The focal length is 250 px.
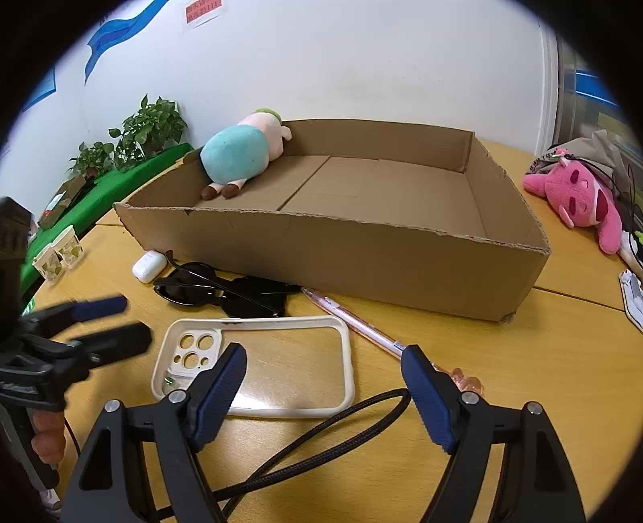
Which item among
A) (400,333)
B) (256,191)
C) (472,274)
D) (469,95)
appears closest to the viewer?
(472,274)

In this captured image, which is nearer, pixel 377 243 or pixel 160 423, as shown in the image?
pixel 160 423

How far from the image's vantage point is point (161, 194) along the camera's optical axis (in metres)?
0.289

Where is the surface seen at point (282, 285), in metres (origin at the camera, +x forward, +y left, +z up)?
(0.218, 0.036, -0.005)

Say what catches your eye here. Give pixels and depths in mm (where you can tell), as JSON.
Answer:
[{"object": "shallow cardboard box", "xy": [361, 258], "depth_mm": 158}, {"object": "pink plush", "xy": [578, 197]}, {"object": "pink pen", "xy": [353, 322], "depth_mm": 187}, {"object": "black braided cable", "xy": [321, 429]}, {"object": "cream-rimmed clear phone case", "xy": [281, 361]}, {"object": "teal plush doll", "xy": [232, 155], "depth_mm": 315}]

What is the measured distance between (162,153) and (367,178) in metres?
1.158

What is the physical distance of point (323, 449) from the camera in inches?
5.10

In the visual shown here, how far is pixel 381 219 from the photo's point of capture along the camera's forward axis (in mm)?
285

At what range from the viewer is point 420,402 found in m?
0.088

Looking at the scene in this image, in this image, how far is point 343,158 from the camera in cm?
42.5

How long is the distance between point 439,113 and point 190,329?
0.944m

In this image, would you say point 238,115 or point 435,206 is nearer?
point 435,206

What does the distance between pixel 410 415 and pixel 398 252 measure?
10.7cm

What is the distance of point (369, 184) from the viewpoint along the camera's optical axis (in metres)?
0.345

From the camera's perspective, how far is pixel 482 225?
260 mm

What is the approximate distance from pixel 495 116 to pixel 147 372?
108.9cm

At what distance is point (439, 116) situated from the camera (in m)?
0.670

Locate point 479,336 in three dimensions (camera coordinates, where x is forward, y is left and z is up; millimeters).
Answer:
(173, -131, -48)
